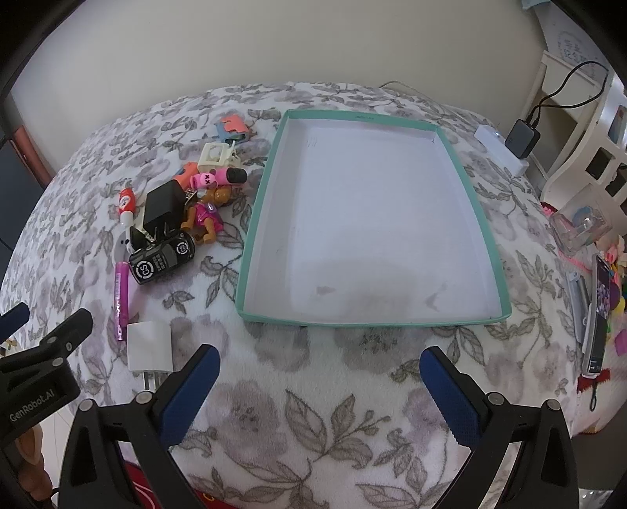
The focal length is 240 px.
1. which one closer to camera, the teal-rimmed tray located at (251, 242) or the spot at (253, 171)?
The teal-rimmed tray located at (251, 242), it seems.
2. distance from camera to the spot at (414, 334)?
Estimated at 18.4 cm.
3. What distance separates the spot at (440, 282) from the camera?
Roughly 20.2 cm from the viewpoint.
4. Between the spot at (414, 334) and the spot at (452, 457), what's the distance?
It's about 11.9 cm.
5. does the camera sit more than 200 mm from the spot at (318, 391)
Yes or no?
No.
